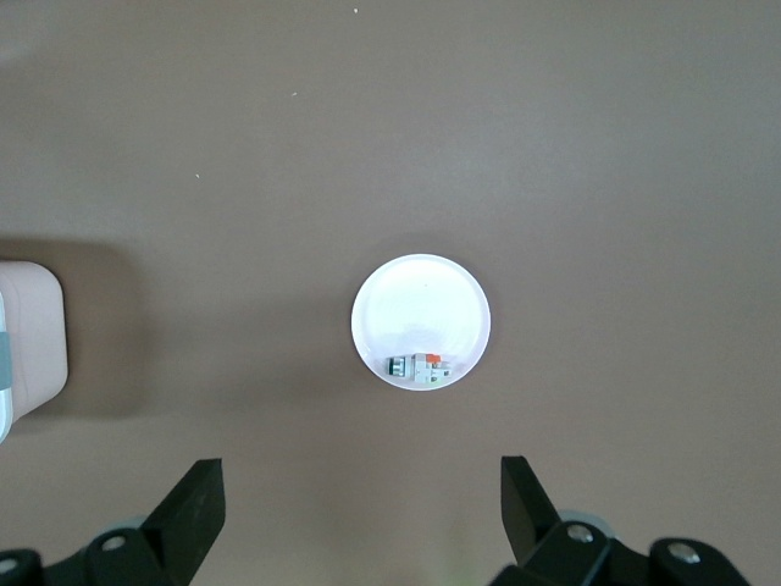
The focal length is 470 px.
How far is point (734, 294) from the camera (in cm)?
62.8
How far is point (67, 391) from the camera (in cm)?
67.4
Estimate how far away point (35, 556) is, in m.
0.104
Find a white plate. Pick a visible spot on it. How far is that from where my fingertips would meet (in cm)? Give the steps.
Where the fingertips would meet: at (362, 466), depth ≈ 16.4 cm
White plate: at (420, 304), depth ≈ 64.0 cm
Ahead = object depth - fingertip depth = 64.0 - 16.4 = 47.6 cm
Right of the fingertips ≈ 4.7 cm
Down from the fingertips ≈ -4.7 cm
Distance = sqrt(ahead^2 + right^2 + down^2) = sqrt(47.6^2 + 4.7^2 + (-4.7)^2) = 48.1 cm
